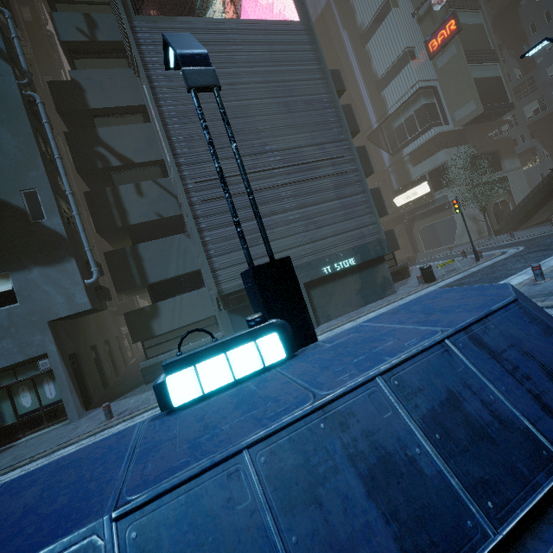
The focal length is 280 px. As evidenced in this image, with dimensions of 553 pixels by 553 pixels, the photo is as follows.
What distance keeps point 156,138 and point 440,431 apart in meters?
16.7

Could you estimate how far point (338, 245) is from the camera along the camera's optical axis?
1369 cm

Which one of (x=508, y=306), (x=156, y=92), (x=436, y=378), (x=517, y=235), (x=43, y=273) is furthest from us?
(x=517, y=235)

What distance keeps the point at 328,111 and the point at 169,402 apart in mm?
15940

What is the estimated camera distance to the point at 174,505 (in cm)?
133

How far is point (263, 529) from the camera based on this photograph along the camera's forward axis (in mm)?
1299

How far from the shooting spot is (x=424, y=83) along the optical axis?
2964 cm

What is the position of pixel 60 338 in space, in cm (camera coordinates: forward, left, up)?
(1141, 890, -255)

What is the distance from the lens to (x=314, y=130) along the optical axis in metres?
14.0

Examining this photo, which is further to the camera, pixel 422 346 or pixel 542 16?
pixel 542 16

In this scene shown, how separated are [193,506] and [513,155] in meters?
45.6

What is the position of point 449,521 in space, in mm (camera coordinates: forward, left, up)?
(1366, -856, -1210)

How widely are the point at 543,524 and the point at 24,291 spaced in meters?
14.3

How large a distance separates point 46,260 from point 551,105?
54.9m

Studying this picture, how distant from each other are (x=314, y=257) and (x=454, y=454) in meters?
11.8

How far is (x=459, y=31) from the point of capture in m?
27.2

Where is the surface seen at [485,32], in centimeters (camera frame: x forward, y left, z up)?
(2994, -2259, 2643)

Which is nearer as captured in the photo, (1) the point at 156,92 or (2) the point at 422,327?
(2) the point at 422,327

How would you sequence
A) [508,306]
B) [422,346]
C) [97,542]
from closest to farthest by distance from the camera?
[97,542] < [422,346] < [508,306]

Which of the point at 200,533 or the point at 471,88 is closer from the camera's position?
the point at 200,533

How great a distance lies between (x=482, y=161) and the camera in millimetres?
23391

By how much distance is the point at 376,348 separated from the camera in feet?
7.41

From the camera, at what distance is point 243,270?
12.0 meters
